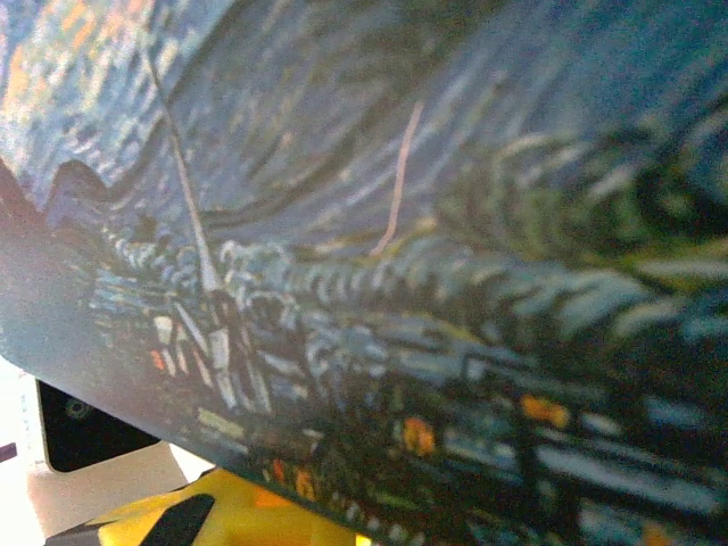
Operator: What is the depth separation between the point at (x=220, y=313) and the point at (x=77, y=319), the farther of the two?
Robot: 2.1 centimetres
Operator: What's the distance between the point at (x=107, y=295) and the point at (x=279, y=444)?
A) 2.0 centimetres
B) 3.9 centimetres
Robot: B
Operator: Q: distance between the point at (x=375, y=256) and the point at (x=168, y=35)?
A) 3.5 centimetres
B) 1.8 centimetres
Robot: A
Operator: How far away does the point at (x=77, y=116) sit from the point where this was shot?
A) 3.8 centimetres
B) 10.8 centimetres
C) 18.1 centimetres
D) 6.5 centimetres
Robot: D
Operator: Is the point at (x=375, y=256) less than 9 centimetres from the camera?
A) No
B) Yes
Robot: B
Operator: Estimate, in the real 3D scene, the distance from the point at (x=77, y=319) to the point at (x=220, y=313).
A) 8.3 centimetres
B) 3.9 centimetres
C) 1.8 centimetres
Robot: B
